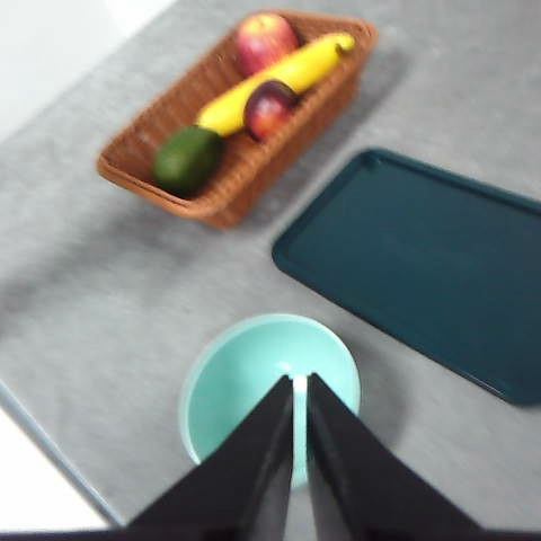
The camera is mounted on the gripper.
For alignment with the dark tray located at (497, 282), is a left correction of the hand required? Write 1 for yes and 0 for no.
0
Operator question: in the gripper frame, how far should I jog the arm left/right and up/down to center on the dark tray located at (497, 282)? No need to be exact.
15 cm to the right, 8 cm down
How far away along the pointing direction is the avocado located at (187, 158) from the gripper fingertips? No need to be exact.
41 cm
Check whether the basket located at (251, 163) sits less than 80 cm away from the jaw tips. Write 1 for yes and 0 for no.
1
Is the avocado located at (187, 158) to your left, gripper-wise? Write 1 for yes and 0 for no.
1
